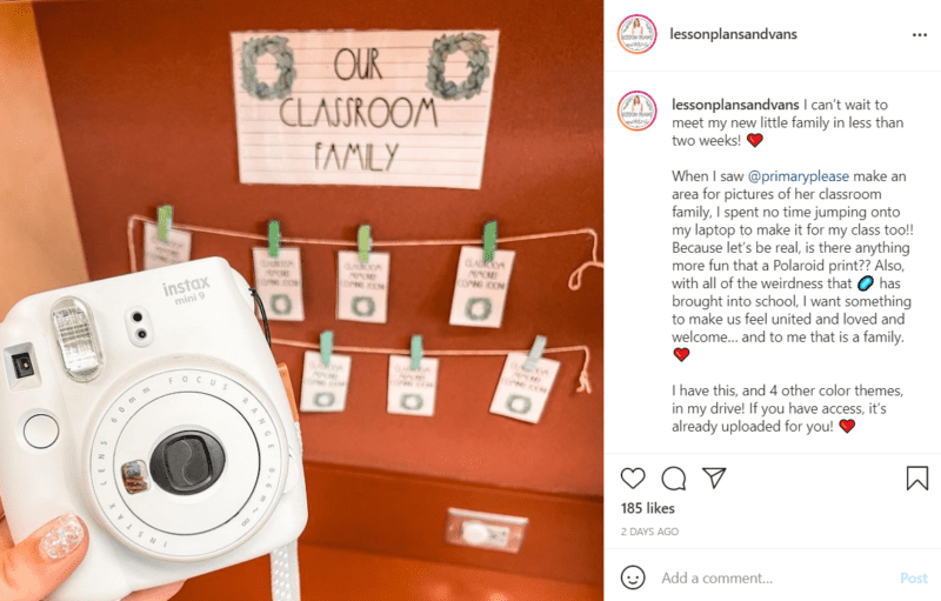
* **the white lined paper at [364, 113] depth:** 1039 mm
* **breadth of the white card on clothespin at [481, 288]:** 57 mm
* **the twine string at [381, 244] maximum length:** 507 mm
* **direct distance the twine string at [381, 244]–the white lined paper at [364, 113]:** 144 mm
* **the white card on clothespin at [481, 288] or the white lined paper at [364, 113] larger:** the white lined paper
* **distance from camera to the white card on clothespin at [481, 288]:** 1074 mm
